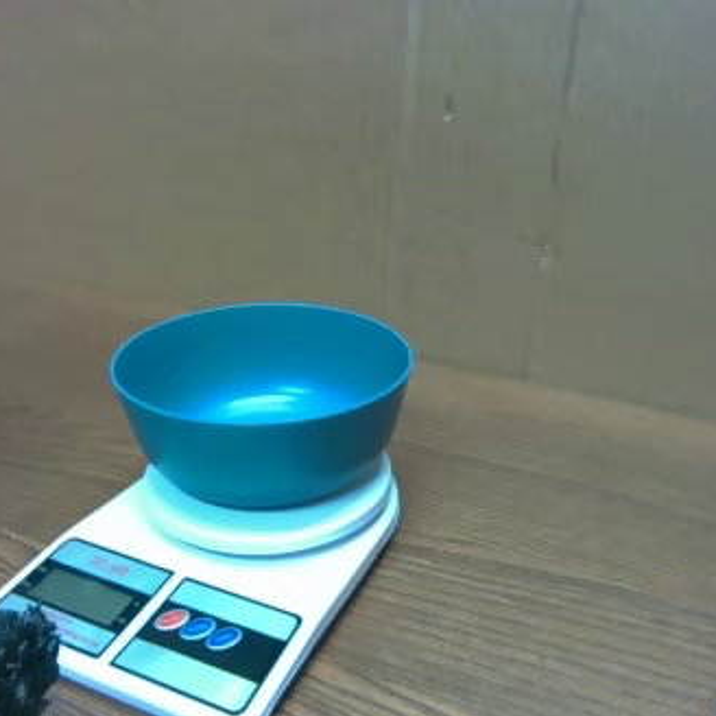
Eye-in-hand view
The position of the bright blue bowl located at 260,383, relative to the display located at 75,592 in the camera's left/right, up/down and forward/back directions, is 6.3 cm right, 10.3 cm up and 13.7 cm forward.
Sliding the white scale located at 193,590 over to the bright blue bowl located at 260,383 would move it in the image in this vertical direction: up.
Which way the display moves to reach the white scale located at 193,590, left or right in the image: right.
